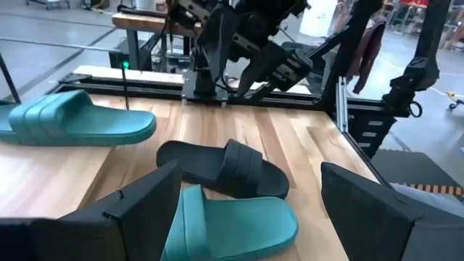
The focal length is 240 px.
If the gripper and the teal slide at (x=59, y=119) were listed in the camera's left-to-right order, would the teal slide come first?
yes
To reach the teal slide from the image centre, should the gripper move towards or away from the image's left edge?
towards
